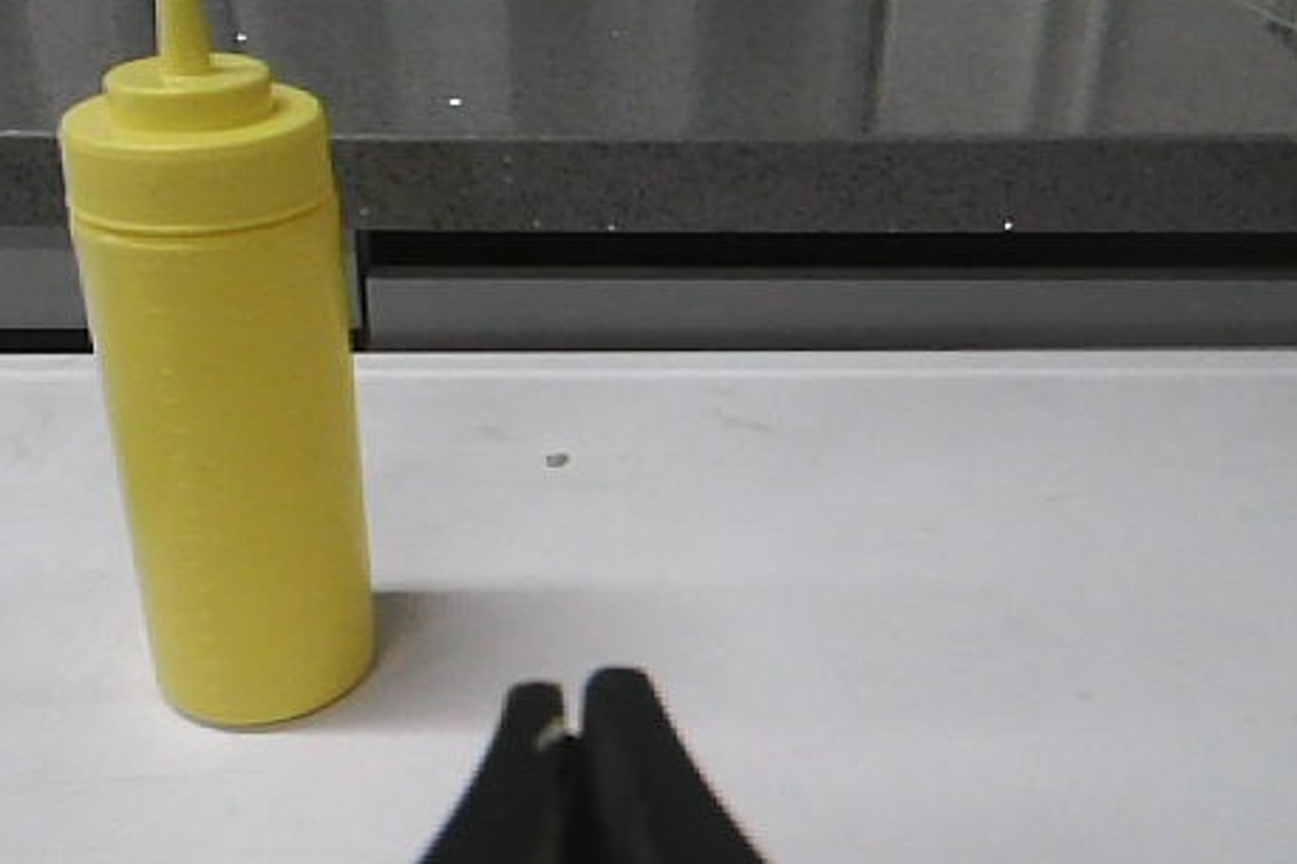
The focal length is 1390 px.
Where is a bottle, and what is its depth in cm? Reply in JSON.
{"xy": [199, 177], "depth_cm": 30.9}
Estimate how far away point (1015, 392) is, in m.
0.558
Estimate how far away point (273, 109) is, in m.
0.332
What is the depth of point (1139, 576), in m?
0.447
